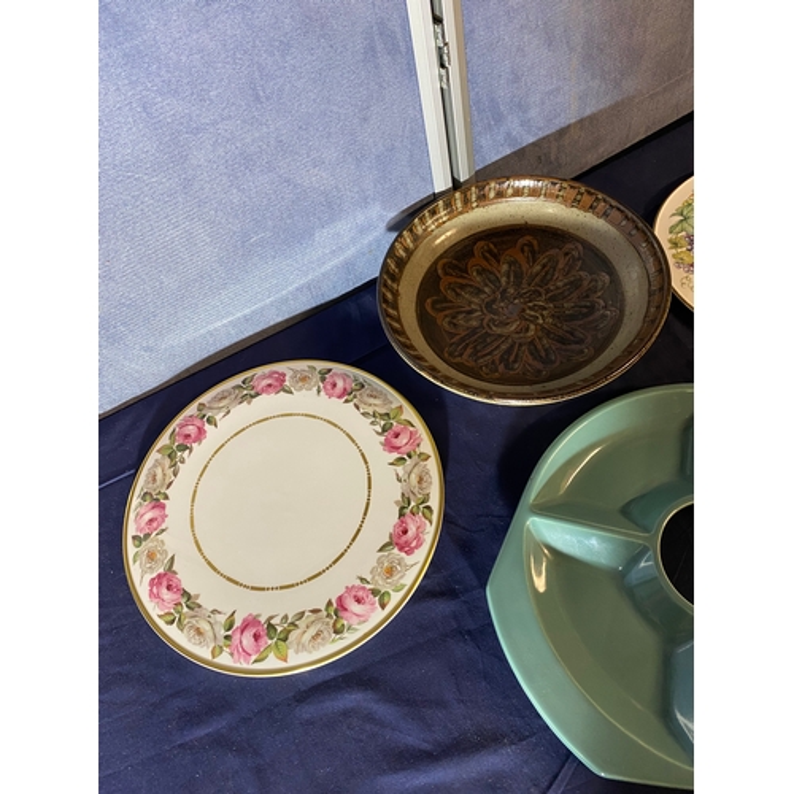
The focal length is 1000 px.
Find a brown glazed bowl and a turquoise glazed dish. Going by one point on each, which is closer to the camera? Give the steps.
Brown glazed bowl: at (524, 291), depth ≈ 93.0 cm
Turquoise glazed dish: at (605, 588), depth ≈ 77.8 cm
Compare the depths: 77.8 < 93.0
Closer to the camera: turquoise glazed dish
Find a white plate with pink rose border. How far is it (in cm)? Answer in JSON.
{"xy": [283, 520], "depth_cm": 85.9}
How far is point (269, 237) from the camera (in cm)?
92.0
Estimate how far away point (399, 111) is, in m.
0.892
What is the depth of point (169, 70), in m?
0.758
